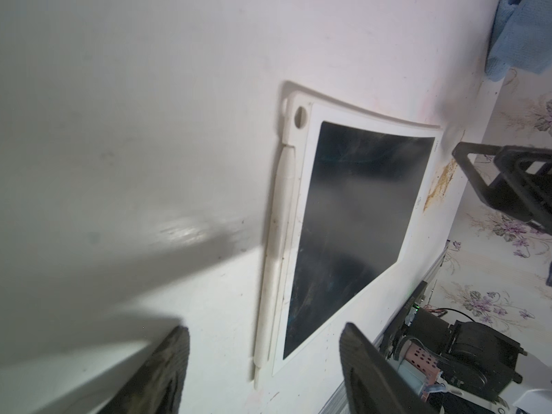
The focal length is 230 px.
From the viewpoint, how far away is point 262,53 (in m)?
0.08

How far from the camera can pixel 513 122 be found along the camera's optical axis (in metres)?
0.55

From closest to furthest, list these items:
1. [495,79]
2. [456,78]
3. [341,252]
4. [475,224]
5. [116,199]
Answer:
[116,199]
[341,252]
[456,78]
[495,79]
[475,224]

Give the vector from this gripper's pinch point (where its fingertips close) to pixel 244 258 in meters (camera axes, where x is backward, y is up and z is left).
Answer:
(-0.010, 0.027, 0.010)

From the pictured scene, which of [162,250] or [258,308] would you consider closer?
[162,250]

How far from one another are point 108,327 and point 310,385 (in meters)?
0.21

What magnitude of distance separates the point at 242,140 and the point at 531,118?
73.8cm

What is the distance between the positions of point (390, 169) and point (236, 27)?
0.509ft

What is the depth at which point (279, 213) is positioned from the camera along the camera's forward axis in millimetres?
111

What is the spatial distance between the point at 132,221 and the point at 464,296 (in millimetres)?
880

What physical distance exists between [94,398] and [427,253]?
531 mm

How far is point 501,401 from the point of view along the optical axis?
365mm

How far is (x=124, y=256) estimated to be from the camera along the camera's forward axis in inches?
2.69

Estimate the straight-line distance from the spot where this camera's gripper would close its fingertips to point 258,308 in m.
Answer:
0.03

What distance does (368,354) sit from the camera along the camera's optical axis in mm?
77

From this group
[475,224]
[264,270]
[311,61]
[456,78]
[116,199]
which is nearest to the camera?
[116,199]

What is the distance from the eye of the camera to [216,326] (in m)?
0.11

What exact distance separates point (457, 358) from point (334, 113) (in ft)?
1.52

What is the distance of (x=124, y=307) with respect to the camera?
0.07 m

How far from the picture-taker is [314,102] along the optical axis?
103 millimetres

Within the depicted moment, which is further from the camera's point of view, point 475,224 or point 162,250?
point 475,224

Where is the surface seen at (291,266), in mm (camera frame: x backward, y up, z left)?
(-130, -31, -8)

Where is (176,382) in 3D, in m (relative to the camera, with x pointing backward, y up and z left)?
(-0.083, -0.060, 0.036)

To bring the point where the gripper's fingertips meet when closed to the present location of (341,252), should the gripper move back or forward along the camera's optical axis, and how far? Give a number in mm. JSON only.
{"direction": "forward", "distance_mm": 75}

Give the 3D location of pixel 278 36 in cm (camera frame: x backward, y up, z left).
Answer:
(-8.0, 5.5, -0.1)

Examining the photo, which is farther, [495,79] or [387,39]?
[495,79]

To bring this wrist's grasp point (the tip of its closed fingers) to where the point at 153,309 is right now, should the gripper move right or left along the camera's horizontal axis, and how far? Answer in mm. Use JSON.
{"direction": "left", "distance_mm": 40}
